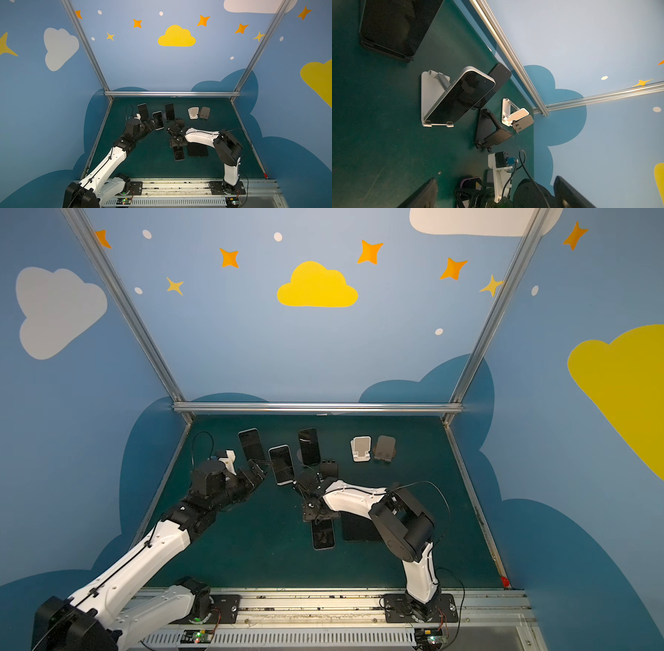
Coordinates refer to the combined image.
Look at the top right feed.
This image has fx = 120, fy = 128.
The silver-edged phone at (457, 100) lies roughly 0.15 metres from the fingertips.
